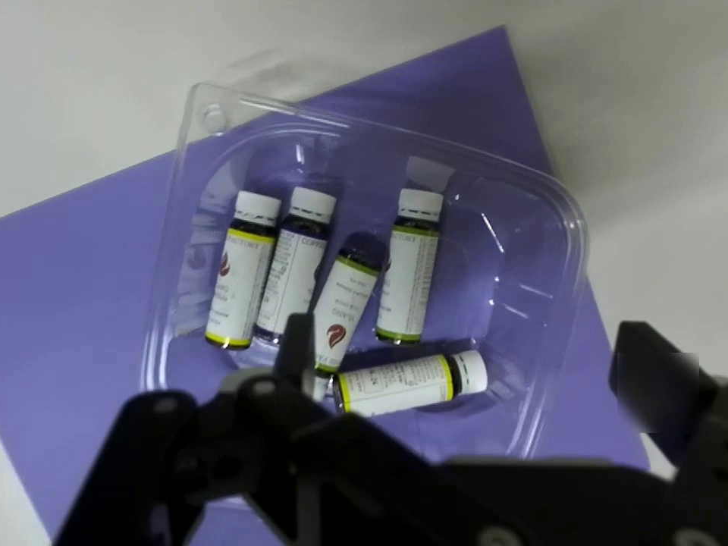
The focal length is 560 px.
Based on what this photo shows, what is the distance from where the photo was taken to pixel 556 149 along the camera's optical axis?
29.9 centimetres

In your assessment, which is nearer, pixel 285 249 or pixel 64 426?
pixel 285 249

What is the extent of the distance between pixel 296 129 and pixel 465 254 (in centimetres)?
11.1

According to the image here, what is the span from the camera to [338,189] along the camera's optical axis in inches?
11.55

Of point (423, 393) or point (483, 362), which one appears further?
point (483, 362)

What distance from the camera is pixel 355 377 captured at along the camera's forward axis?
282 mm

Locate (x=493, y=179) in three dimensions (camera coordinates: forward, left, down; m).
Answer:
(0.298, -0.069, -0.050)

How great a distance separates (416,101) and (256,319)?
0.141 m

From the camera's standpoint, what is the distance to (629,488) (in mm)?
91

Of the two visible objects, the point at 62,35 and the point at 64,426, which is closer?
the point at 62,35

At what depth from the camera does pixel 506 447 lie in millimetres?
315

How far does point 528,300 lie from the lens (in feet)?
1.001

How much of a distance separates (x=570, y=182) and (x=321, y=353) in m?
0.162

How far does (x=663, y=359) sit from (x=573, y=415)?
197mm

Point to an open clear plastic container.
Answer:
(575, 227)

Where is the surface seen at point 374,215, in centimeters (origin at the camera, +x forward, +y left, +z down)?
(29.6, -0.6, -3.0)

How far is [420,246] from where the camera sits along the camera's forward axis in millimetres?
280

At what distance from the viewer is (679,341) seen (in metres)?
0.316
